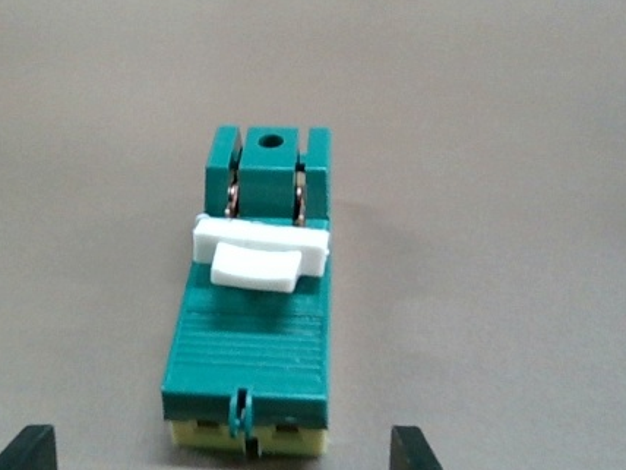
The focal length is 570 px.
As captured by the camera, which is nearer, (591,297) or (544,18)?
(591,297)

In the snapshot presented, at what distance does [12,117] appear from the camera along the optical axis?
301 mm

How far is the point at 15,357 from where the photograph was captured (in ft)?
0.597

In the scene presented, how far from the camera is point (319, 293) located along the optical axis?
16.7cm

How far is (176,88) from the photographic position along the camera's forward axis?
0.327m

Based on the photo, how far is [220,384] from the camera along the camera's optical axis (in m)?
0.143

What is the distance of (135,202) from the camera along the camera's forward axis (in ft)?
0.809

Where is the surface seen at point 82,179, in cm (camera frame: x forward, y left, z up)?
(25.9, 10.8, 2.6)

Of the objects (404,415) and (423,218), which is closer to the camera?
(404,415)

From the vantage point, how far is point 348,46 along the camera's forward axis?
37.2 centimetres

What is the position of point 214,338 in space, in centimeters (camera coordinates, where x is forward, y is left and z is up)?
(15.4, 2.7, -2.9)

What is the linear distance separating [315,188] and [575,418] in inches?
4.15

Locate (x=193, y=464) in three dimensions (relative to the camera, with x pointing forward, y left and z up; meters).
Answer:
(0.156, 0.034, -0.065)

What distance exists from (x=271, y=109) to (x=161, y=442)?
0.198 m

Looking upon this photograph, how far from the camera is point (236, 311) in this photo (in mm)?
162

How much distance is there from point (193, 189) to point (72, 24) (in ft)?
0.765

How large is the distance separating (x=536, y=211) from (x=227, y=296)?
0.481ft

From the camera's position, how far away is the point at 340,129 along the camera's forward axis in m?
0.295

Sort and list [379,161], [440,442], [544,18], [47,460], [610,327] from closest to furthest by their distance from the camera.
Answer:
[47,460], [440,442], [610,327], [379,161], [544,18]

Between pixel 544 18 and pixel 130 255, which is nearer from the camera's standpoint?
pixel 130 255

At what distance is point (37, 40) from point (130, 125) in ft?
0.484

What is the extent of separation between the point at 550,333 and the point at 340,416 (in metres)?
0.080

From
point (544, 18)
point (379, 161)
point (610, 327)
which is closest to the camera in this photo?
point (610, 327)
